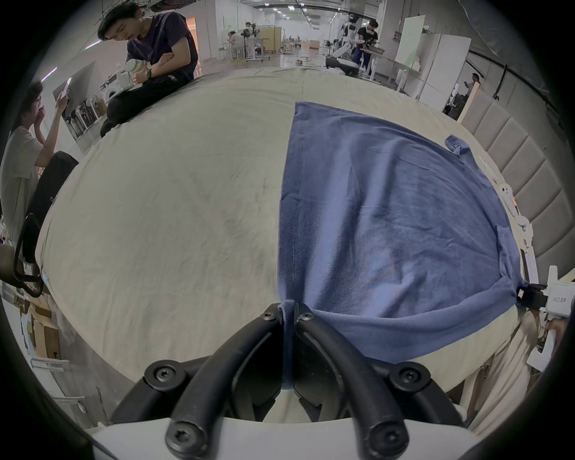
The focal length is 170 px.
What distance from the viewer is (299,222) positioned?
0.175m

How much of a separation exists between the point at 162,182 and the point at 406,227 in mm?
339

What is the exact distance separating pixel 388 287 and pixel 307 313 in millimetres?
103

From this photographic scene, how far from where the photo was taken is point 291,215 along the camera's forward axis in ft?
0.586

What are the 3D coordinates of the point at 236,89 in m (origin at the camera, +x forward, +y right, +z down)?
(0.400, -0.162, -0.447)

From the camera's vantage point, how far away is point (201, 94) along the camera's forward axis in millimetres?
399

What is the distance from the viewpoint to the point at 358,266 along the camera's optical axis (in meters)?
0.155

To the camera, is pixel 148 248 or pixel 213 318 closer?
pixel 213 318

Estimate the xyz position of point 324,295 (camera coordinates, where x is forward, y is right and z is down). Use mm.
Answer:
(138, 32, 55)

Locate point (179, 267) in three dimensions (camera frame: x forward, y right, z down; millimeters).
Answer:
(146, -108, 36)

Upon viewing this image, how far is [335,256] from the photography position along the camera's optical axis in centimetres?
15.2

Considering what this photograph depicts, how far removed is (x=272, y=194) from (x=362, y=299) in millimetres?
145

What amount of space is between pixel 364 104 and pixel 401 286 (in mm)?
501

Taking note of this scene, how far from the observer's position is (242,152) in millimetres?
228

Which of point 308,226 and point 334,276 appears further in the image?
point 308,226

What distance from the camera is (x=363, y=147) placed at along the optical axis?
25.1cm

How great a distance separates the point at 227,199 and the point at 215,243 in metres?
0.056

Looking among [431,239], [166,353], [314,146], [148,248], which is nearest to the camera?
[166,353]

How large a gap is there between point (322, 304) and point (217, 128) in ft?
1.073

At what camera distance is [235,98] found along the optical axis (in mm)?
351

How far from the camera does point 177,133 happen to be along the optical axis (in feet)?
0.878

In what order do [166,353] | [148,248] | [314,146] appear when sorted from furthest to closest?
[314,146]
[148,248]
[166,353]

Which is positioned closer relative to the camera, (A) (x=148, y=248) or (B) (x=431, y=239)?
(A) (x=148, y=248)
